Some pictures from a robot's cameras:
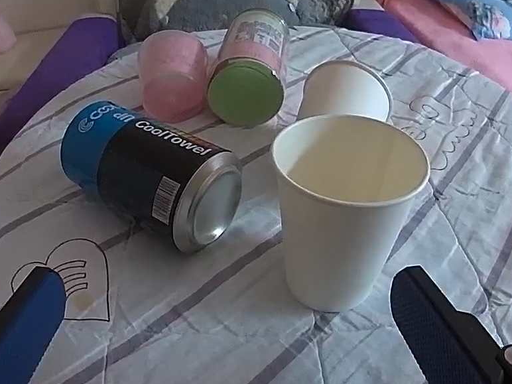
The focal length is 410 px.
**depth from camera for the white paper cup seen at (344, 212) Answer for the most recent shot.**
0.153m

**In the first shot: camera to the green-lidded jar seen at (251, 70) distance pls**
0.320m

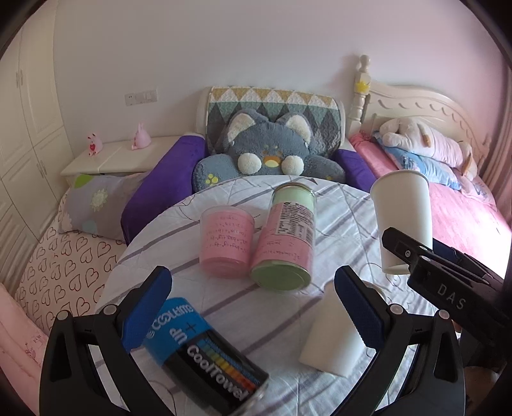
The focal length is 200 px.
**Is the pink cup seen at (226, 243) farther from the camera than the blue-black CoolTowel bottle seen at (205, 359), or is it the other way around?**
the pink cup

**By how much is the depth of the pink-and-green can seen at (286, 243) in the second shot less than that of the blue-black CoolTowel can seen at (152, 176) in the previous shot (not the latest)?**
0.031m

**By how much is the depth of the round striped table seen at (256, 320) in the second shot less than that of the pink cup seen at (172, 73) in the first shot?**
0.143m

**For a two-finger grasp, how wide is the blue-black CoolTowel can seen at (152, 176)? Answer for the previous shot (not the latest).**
0.057m

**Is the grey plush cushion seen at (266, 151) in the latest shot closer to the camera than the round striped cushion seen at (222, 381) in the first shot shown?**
no

